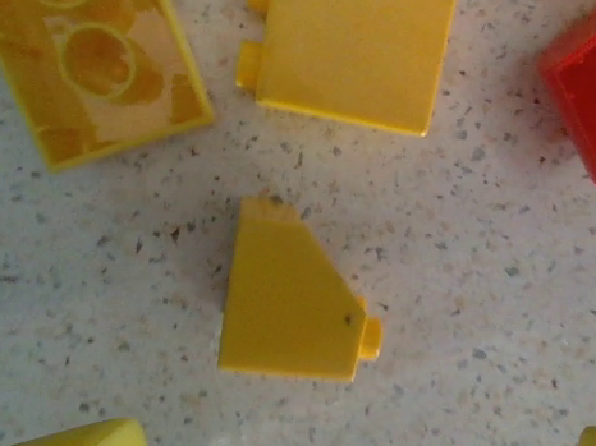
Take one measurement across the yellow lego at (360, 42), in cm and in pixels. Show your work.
Actual size ≈ 3.7 cm
Edge pixels: (267, 24), (442, 58)
Size in pixels = sqrt((442 - 267)^2 + (58 - 24)^2) = 178 px
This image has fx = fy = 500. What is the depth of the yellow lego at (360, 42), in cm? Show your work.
Distance = focal length * actual size / size in pixels = 500 * 3.7 / 178 = 10.4 cm
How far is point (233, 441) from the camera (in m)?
0.140
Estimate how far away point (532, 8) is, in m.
0.124
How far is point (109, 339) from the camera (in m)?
0.125
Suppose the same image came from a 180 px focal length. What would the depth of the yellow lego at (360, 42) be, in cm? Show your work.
Distance = focal length * actual size / size in pixels = 180 * 3.7 / 178 = 3.7 cm
